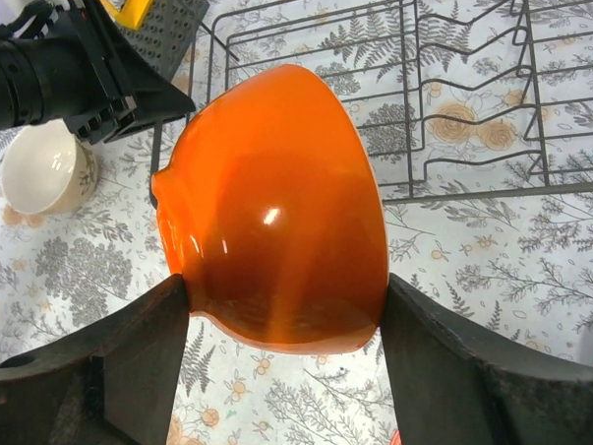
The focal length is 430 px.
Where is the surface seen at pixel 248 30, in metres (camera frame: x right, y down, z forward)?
(-0.058, -0.229, 0.508)

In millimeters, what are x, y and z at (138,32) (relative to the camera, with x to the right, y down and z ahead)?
(-205, -245, 547)

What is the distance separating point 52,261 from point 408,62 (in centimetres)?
48.3

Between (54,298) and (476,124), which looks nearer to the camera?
(476,124)

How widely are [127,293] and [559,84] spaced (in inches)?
19.30

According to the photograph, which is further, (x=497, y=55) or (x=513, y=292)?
(x=497, y=55)

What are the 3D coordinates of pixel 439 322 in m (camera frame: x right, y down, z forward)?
(0.032, 0.023, 0.097)

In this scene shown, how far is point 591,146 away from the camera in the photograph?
37.0 cm

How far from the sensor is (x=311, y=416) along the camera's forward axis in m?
0.40

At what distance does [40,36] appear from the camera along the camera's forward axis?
30.9 cm

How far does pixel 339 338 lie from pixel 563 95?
0.37 meters

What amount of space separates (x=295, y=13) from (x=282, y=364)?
0.39 meters

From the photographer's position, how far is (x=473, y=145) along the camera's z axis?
401 millimetres

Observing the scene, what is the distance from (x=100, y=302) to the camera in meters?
0.49

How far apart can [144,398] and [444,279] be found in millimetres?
334

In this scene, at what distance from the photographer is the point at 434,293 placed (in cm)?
38.6

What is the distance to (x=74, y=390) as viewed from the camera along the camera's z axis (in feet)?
0.22

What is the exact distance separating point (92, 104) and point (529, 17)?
400mm

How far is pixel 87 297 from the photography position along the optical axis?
50.2 cm

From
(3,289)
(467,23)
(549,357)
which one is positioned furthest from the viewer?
(3,289)

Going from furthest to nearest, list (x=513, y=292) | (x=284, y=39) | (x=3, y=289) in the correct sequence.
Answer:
(x=3, y=289) → (x=284, y=39) → (x=513, y=292)

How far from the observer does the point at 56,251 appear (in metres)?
0.53

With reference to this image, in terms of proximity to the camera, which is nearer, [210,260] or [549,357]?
[549,357]
